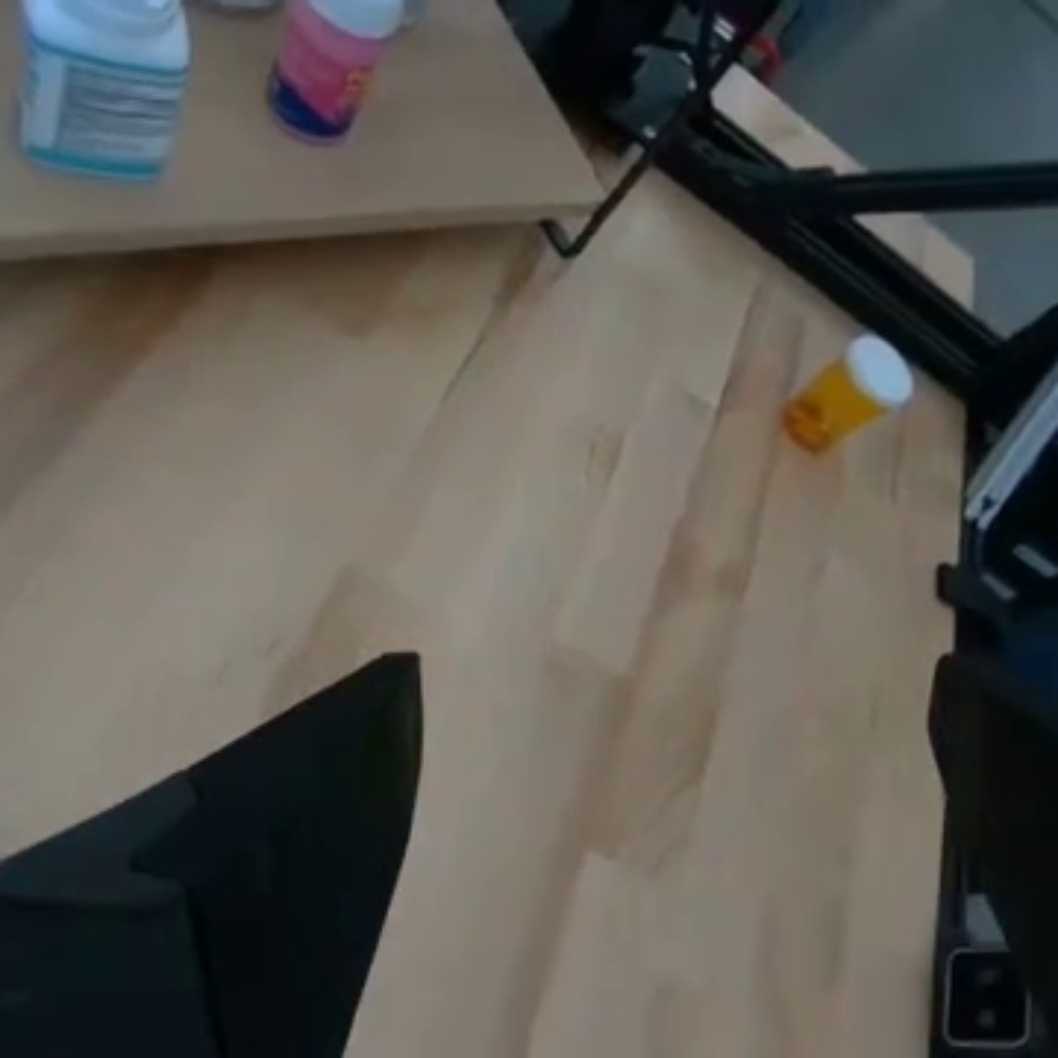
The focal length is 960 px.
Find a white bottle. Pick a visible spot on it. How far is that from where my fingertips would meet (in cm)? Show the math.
Where the fingertips would meet: pixel (688, 703), depth ≈ 11.0 cm
White bottle: pixel (107, 45), depth ≈ 30.6 cm
Ahead = object depth − fingertip depth = 30.6 − 11.0 = 19.6 cm
Right of the fingertips ≈ -17.0 cm
Down from the fingertips ≈ -17.9 cm
Straight-line distance = √(ahead² + right² + down²) = √(19.6² + (-17.0)² + (-17.9)²) = 31.5 cm
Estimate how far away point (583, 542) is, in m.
0.458
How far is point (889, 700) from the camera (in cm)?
52.4
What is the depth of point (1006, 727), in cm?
9.0
